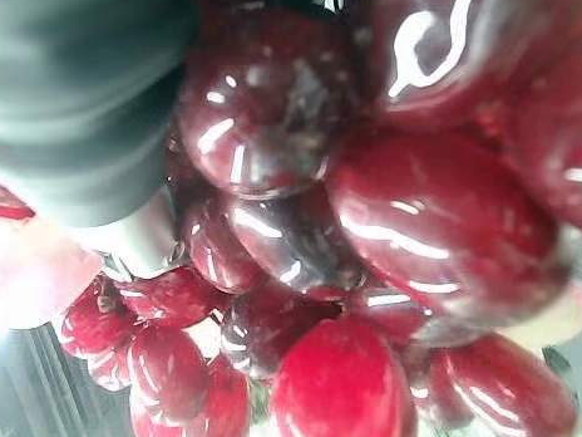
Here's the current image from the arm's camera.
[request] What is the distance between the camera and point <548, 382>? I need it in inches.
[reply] About 3.7 in from the camera.
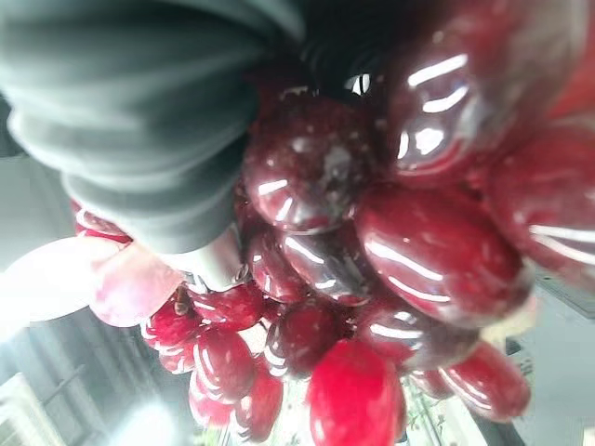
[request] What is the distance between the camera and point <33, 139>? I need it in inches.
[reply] About 2.1 in from the camera.
